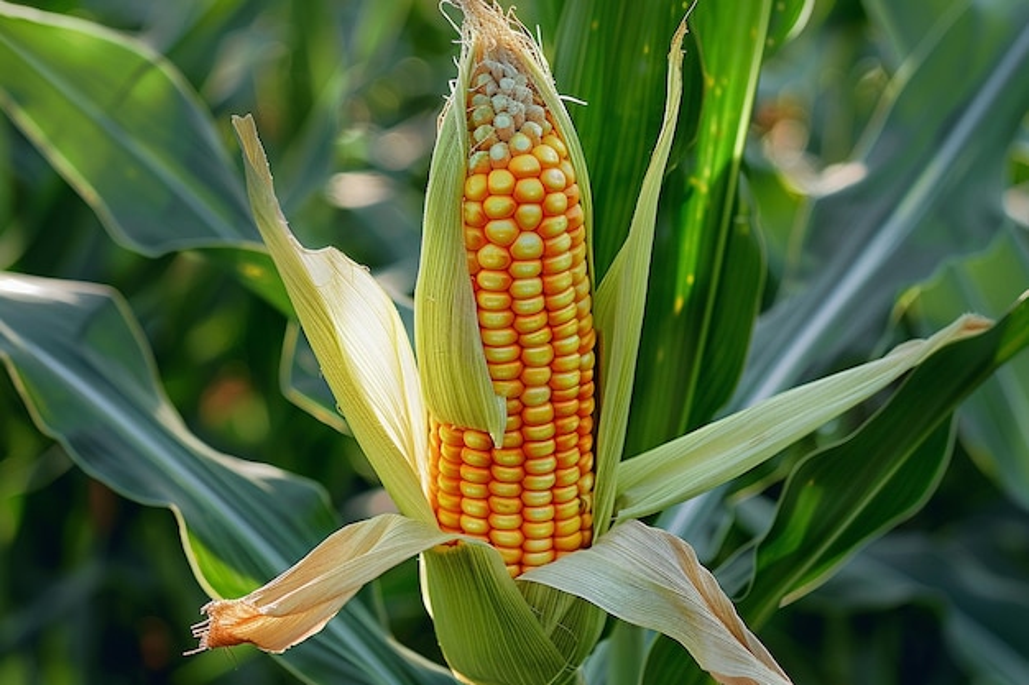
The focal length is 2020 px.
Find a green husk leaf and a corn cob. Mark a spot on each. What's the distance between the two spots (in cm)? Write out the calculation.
Green husk leaf: at (628, 301), depth: about 71.3 cm
Corn cob: at (523, 332), depth: about 68.8 cm
Offset across the image: about 3.9 cm
Depth offset = 71.3 - 68.8 = 2.5 cm
Distance = sqrt(offset across the image^2 + depth offset^2) = sqrt(3.9^2 + 2.5^2) = 4.6 cm
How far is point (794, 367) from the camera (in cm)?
94.8
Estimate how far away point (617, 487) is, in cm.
74.6
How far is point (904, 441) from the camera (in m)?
0.83
